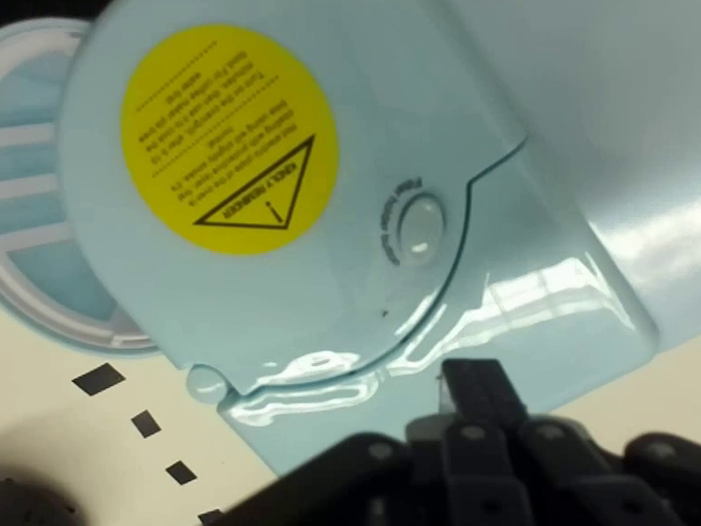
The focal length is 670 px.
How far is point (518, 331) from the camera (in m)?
0.204
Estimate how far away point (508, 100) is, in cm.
17.9
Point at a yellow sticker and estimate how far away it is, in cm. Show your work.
Pixel: (229, 131)
Edge pixels: (230, 26), (230, 253)
Apparent span = 253 - 26 = 227 px
Actual span: about 6.4 cm
Distance from the camera = focal length * actual span / apparent span = 670 * 6.4 / 227 = 18.9 cm
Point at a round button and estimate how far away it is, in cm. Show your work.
Pixel: (420, 224)
Edge pixels: (421, 195), (421, 264)
Apparent span = 264 - 195 = 69 px
Actual span: about 2.0 cm
Distance from the camera = focal length * actual span / apparent span = 670 * 2.0 / 69 = 19.4 cm
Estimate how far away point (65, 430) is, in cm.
53.1
